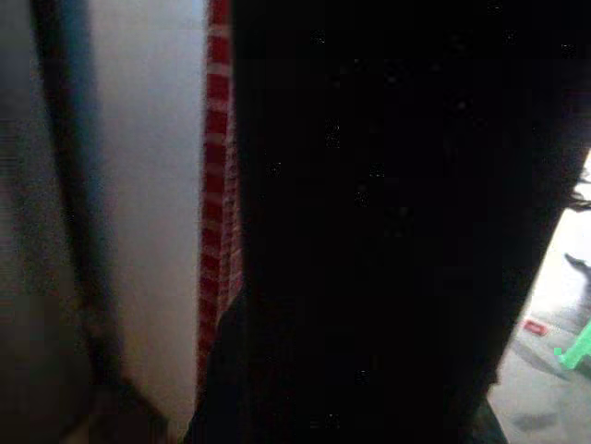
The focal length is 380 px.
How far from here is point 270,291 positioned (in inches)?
2.62

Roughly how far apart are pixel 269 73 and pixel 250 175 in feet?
0.053

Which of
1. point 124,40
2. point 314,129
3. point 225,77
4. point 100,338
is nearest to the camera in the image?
point 314,129

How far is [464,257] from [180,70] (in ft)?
1.923

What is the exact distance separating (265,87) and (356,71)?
0.014 metres

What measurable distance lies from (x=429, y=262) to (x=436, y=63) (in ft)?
0.108

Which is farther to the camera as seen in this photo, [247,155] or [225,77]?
[225,77]

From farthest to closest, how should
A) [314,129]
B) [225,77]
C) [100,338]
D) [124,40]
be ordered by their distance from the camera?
[100,338]
[124,40]
[225,77]
[314,129]

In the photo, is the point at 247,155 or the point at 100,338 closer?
the point at 247,155

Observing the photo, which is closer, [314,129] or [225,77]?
[314,129]

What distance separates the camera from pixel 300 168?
6.1 centimetres

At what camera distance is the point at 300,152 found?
0.061 meters

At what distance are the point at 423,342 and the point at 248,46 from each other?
0.061 metres

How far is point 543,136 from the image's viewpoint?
59 millimetres

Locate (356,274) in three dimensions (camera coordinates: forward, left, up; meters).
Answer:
(0.068, -0.011, -0.010)

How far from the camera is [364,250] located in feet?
0.219

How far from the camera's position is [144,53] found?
602mm

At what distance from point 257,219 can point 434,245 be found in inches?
1.23

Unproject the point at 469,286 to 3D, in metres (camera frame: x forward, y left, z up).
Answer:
(0.069, -0.032, -0.012)

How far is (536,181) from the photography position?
0.062 m

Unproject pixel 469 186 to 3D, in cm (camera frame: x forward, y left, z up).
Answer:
(6.2, -2.9, 0.5)

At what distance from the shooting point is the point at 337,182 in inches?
2.44

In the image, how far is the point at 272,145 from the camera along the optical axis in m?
0.061
